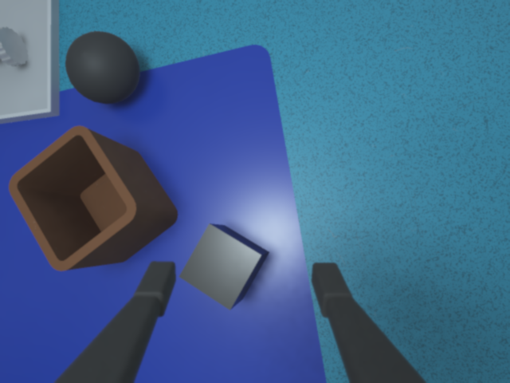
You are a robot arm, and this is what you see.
Is the bin at (89, 201) less than 60 cm from where the fingers end? Format: JSON
=> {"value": true}
What's the approach distance from the fingertips to the cube? Report lengths in cm. Format: JSON
=> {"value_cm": 14.8}
In the camera's picture, would you move the gripper up or down to point at the ball? Format: JSON
=> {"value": "up"}
The gripper needs to line up with the tray at (41, 68); what side-to-side move does that take? Report lengths in cm. Format: JSON Count right as positive.
=> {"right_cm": -22.5}
Find: distance between gripper tips and the point at (217, 319). Report lengths in cm. Format: JSON
=> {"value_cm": 23.1}
Before grasping the point at (258, 14), what lateral and vertical alignment move is needed? Report lengths in cm. Format: JSON Use signs: + is right and up.
=> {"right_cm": 1.4, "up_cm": 12.9}
For alignment with the cube, what lateral step should the arm take? Report lengths in cm. Format: JSON Count right as positive.
=> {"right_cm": -1.8}
What lateral offset do the fingertips have to make up to be aligned with the ball? Report lengths in cm. Format: JSON Use signs: + is right.
=> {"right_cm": -12.7}
